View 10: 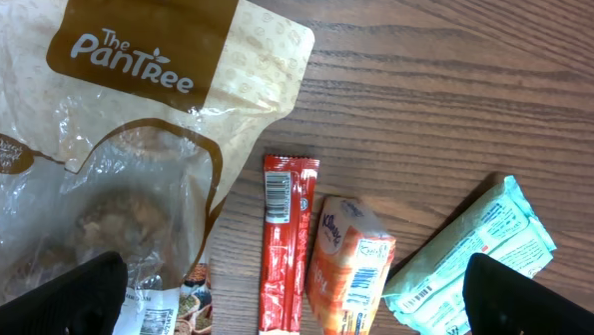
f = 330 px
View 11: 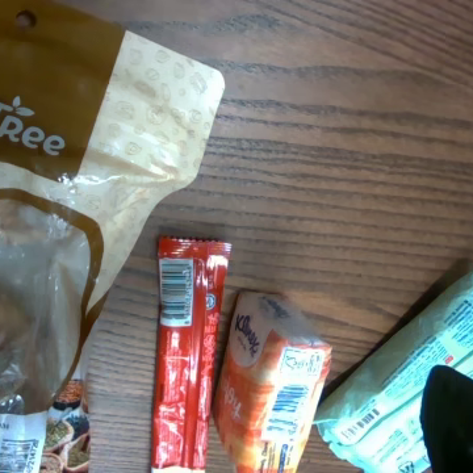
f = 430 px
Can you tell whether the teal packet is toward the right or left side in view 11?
Right.
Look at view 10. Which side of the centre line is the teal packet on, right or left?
Right.
